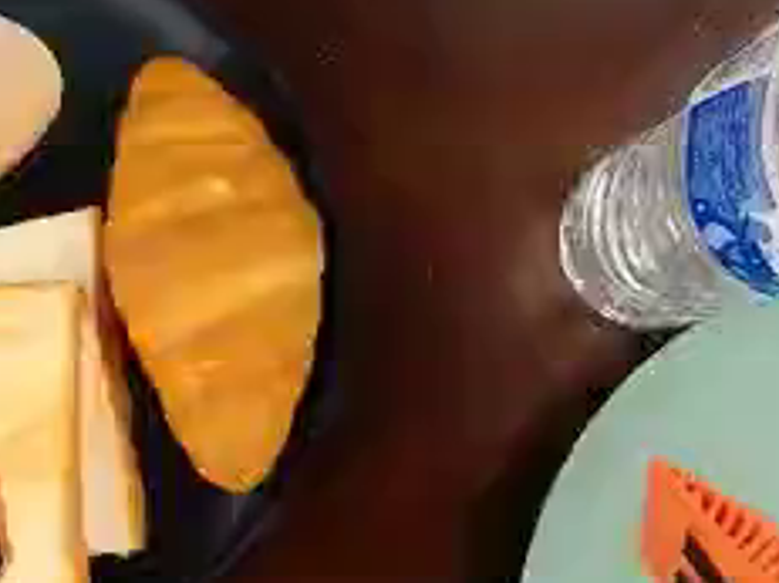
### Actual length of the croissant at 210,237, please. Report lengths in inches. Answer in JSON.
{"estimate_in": 5.0}

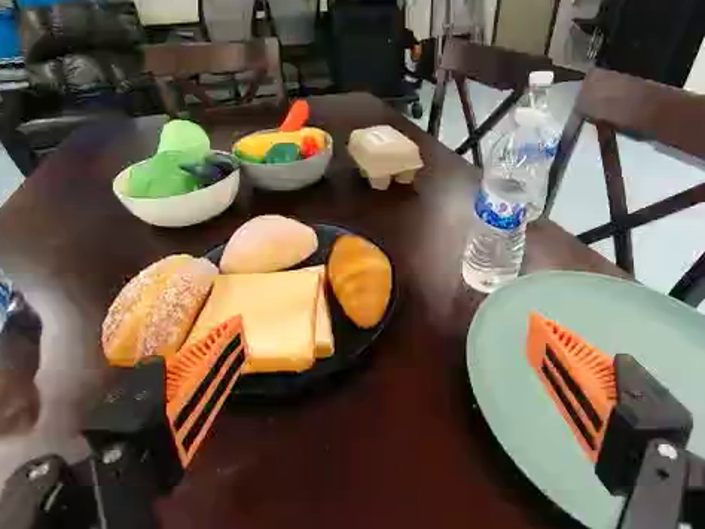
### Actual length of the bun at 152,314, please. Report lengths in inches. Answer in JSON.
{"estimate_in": 4.3}

